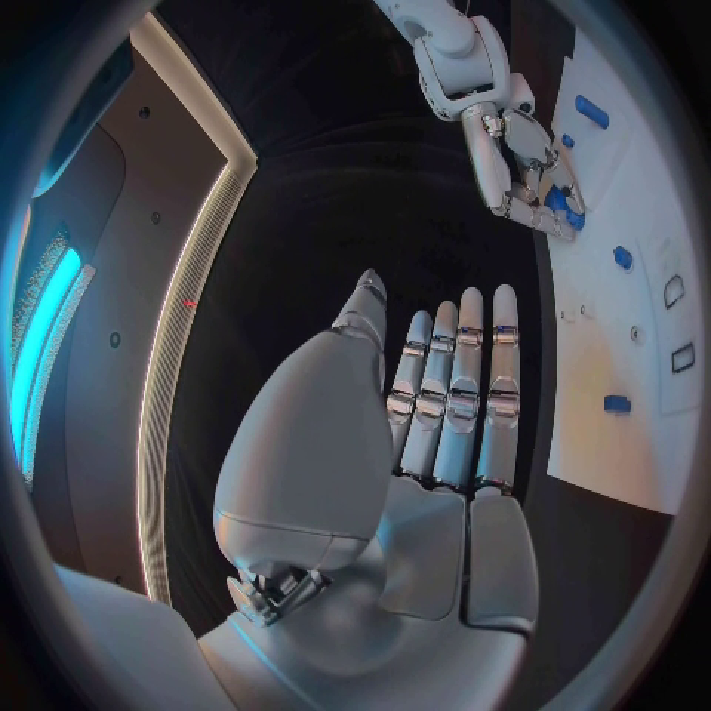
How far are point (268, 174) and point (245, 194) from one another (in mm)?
220

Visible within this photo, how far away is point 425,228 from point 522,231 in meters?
0.36

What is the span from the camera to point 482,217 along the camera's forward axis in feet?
1.92

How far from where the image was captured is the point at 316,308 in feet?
2.33

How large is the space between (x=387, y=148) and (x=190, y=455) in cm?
161.5

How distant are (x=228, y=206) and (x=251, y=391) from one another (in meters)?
1.19

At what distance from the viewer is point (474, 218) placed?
1.940 feet

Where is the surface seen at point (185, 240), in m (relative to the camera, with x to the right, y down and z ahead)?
(-1.151, -0.613, 0.977)

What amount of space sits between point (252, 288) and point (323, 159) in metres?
0.69

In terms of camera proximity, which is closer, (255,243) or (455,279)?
(455,279)

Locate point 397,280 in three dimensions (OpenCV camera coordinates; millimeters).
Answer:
(125, -193, 630)

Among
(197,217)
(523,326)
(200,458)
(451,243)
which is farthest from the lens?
(197,217)

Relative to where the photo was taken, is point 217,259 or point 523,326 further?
point 217,259

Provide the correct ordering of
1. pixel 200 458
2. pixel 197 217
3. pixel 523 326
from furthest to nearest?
1. pixel 197 217
2. pixel 200 458
3. pixel 523 326

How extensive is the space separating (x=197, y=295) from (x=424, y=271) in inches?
52.38

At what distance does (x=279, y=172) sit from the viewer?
105.5cm

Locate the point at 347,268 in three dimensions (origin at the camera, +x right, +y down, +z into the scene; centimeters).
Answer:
(-4.1, -24.8, 70.1)

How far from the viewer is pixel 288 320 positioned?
0.74m

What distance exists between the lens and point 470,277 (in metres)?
0.56

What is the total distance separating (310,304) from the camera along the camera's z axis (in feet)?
2.37

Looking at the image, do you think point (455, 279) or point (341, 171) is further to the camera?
point (341, 171)

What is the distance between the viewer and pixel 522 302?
495 mm

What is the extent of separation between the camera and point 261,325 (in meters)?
0.79
